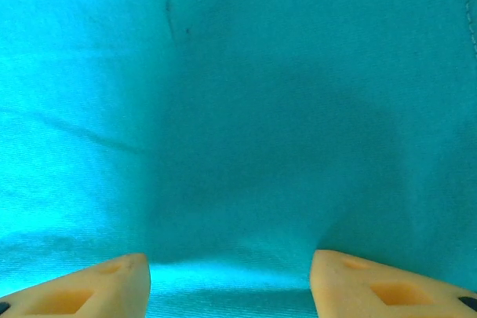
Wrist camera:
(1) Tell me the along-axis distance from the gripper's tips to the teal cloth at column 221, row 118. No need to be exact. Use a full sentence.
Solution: The forward offset of the teal cloth at column 221, row 118 from the gripper's fingertips along the tool axis is 0.02 metres.
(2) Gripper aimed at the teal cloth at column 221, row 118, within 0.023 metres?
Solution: No
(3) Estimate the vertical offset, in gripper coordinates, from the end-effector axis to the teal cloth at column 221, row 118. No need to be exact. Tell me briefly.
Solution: It's 0.04 metres up in the gripper's frame.
